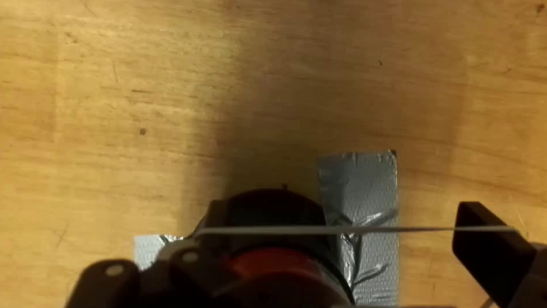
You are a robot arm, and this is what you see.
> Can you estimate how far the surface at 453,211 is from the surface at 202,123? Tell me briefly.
Just about 0.162 metres.
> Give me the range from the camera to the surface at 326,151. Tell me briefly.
0.254 metres or so.
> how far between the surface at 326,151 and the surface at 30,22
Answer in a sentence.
It comes to 0.187 metres.
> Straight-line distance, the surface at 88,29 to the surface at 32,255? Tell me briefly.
Estimated: 0.139 metres.
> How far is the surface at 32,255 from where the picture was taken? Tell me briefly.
0.253 metres or so.
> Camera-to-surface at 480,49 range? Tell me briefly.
About 0.252 metres.
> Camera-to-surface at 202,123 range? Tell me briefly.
Somewhere near 0.249 metres.
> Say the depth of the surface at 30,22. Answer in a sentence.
That's 0.240 metres.
